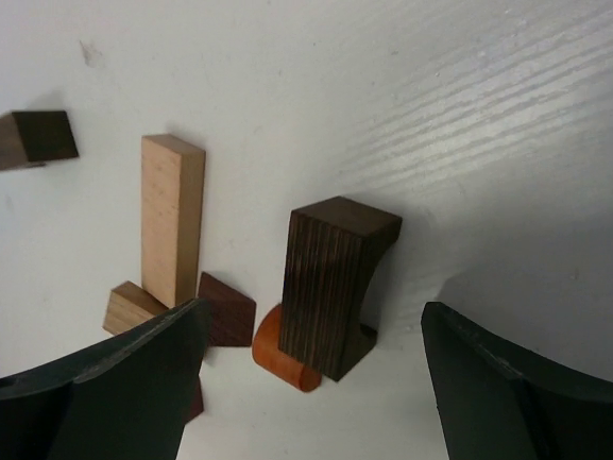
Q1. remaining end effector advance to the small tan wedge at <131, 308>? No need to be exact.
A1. 0.04 meters.

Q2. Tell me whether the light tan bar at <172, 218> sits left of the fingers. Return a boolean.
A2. True

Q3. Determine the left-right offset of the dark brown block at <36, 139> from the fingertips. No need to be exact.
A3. Left by 0.17 meters.

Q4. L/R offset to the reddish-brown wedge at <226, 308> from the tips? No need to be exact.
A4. Left by 0.05 meters.

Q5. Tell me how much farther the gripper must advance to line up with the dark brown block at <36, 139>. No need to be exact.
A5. 0.13 meters.

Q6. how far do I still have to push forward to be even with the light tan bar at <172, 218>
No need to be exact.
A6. 0.06 meters.

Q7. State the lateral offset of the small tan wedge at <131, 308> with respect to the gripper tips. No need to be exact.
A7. Left by 0.11 meters.

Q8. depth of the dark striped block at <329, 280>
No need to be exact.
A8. 0.14 meters.

